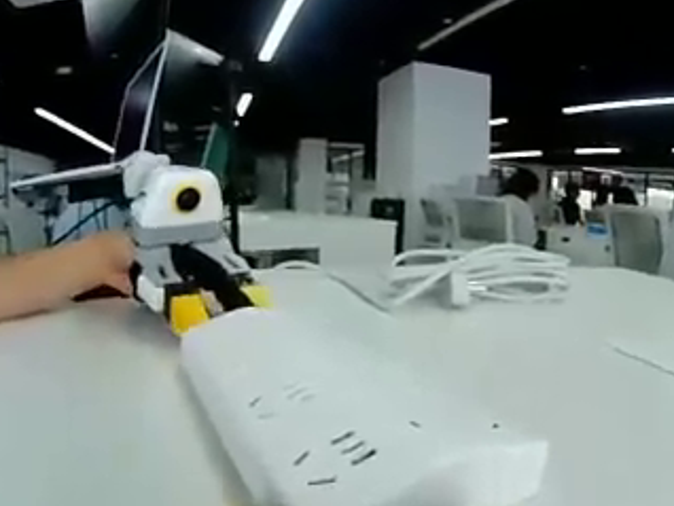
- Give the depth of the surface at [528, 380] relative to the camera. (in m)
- Roughly 0.253 metres.
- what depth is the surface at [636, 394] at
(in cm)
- Roughly 22.0 centimetres.
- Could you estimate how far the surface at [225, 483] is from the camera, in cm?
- Roughly 15.3 centimetres.
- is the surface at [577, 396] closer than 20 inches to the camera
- Yes.
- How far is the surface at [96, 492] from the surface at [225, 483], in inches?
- Roughly 2.1 inches.
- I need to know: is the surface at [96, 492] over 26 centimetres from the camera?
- No.
